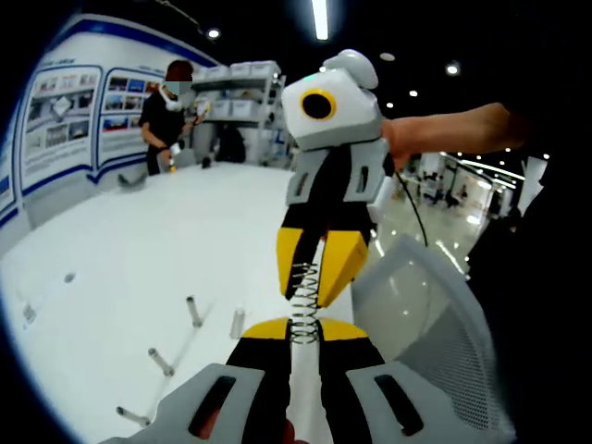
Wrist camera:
is the point at <256, 238> more distant from the lens than the point at <363, 277>
(yes/no)
Yes.

Is the point at <199, 143> or is the point at <446, 165> the farther one from the camera?
The point at <446, 165>.

What distance is the point at <462, 257> from the camera at? In cm, please.
Around 232.1cm.

Could you estimate how far the point at <451, 290> is from the camera? In cm, please.
Around 20.0cm.

I need the actual distance from the point at <190, 236> to the point at <446, 165>, not the on-screen one. In cm, please.
Around 666.7cm.

